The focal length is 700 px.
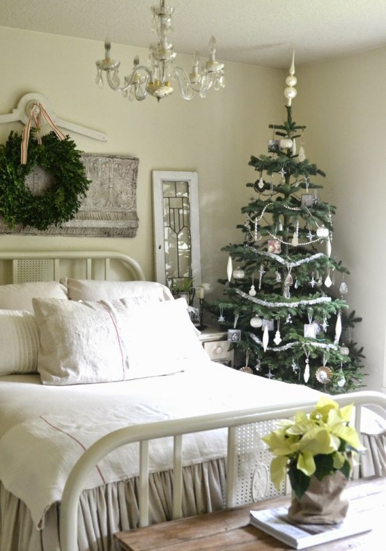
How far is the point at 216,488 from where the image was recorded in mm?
2299

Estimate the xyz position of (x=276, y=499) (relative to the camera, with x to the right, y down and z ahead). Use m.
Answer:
(0.26, 0.71, 2.22)

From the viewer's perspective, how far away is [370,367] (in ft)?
14.3

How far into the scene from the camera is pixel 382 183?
167 inches

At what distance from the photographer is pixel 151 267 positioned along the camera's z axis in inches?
177

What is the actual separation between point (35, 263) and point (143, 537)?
7.68 ft

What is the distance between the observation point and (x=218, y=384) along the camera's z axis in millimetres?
3115

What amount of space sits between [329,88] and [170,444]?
3092mm

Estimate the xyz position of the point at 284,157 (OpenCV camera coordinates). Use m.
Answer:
(0.54, -0.70, 4.13)

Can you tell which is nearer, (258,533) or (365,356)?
(258,533)

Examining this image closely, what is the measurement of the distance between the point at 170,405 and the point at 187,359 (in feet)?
2.63

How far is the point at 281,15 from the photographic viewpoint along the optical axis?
367 cm

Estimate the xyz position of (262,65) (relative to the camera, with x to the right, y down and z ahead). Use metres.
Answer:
(0.48, -1.45, 4.83)

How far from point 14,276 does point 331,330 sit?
1.95 m

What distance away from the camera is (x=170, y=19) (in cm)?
249

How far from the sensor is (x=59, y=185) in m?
3.99

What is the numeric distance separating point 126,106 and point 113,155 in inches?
13.1

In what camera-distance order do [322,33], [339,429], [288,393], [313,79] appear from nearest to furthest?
[339,429]
[288,393]
[322,33]
[313,79]

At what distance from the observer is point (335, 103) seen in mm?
4562

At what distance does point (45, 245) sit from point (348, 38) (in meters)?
2.14

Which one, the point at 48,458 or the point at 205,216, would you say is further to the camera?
the point at 205,216

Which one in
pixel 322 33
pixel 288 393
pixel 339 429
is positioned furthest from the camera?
pixel 322 33

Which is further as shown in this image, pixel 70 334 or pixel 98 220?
pixel 98 220
